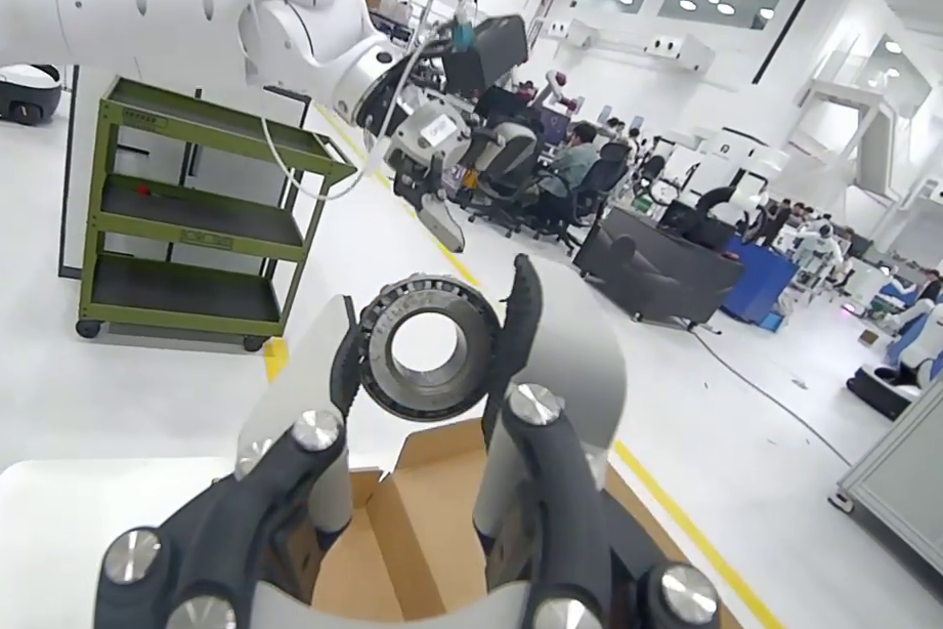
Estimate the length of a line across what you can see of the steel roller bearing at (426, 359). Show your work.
Actual size ≈ 3.7 cm
Opposite edges: (421, 421), (435, 276)
Size in the image = √((435 - 421)² + (421 - 276)²) = 146 px
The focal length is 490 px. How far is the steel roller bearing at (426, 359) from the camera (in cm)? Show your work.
Distance from the camera = focal length · actual size / size in the image = 490 · 3.7 / 146 = 12.4 cm
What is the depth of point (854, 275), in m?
5.147
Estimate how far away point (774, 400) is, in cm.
303.0
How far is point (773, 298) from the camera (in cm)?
407.8
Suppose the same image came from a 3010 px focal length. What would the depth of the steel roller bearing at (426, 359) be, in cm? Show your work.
Distance from the camera = focal length · actual size / size in the image = 3010 · 3.7 / 146 = 76.3 cm
